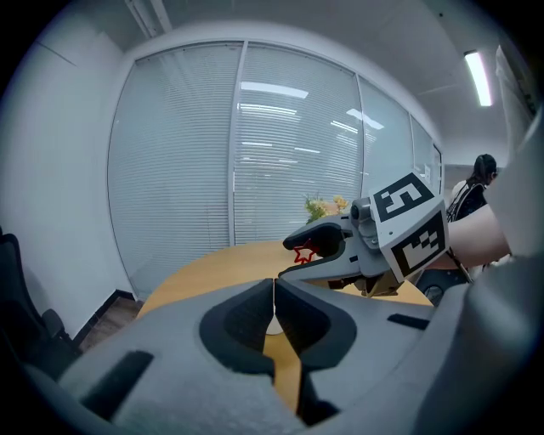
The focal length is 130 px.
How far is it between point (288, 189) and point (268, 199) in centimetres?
15.8

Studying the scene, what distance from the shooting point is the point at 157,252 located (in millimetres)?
782

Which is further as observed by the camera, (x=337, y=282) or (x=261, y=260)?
(x=261, y=260)

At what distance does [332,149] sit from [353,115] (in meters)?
0.437

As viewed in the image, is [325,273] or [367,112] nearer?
[325,273]

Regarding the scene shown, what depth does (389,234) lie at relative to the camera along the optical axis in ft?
0.253

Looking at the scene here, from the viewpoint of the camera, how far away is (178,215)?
2.524 feet

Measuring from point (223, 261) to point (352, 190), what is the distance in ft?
3.512

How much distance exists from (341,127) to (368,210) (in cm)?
109.1

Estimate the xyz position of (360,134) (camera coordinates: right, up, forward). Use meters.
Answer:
(0.763, 0.713, 0.874)

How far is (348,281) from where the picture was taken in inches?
4.97

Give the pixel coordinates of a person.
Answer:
(481, 183)

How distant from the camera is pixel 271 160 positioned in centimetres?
80.8

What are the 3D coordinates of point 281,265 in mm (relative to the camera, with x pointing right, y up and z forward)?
(36, -205, 514)

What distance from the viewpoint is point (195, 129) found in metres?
0.671

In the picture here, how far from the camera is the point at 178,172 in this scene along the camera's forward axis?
71.0cm

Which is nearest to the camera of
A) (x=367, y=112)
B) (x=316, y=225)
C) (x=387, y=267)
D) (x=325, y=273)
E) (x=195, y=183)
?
(x=387, y=267)

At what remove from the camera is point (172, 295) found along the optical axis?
299 millimetres
